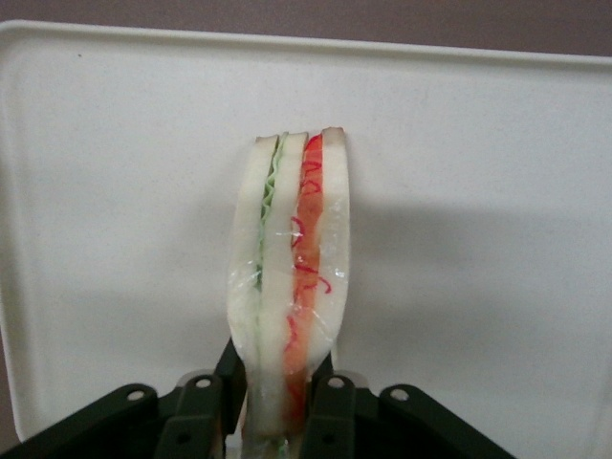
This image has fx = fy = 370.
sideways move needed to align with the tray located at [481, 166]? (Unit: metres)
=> 0.105 to the right
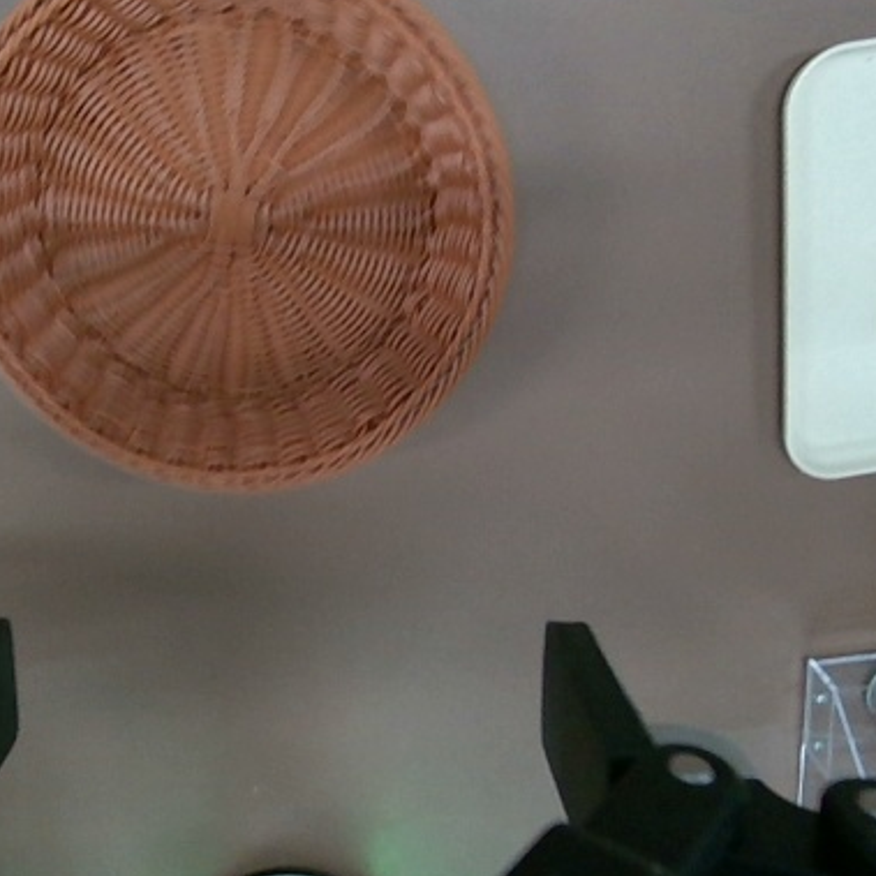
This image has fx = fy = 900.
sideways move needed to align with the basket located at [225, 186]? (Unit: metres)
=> 0.056 to the left
